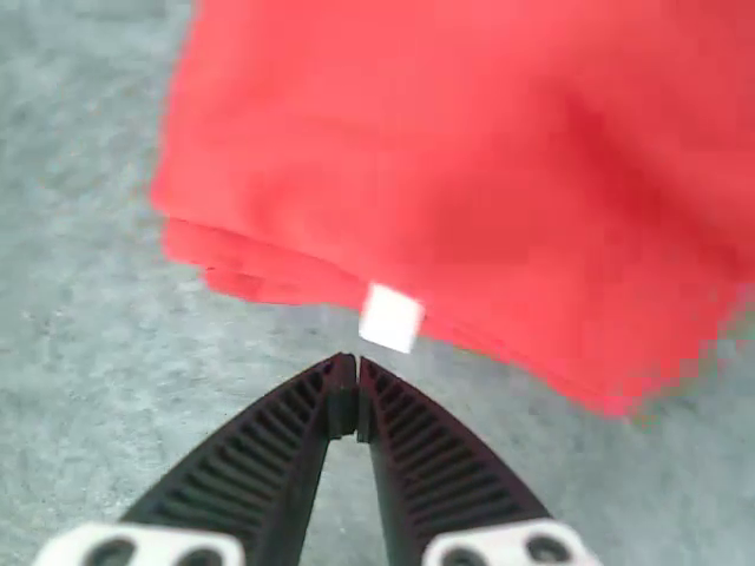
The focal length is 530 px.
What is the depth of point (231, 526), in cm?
8.0
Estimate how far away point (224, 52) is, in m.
0.152
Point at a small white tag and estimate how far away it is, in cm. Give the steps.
Position in the image: (389, 315)
Opposite edges: (381, 344), (399, 293)
Apparent span = sqrt((399 - 381)**2 + (344 - 293)**2) = 54 px
Physical span ~ 1.8 cm
Distance from the camera = focal length * physical span / apparent span = 530 * 1.8 / 54 = 17.7 cm
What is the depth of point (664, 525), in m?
0.216
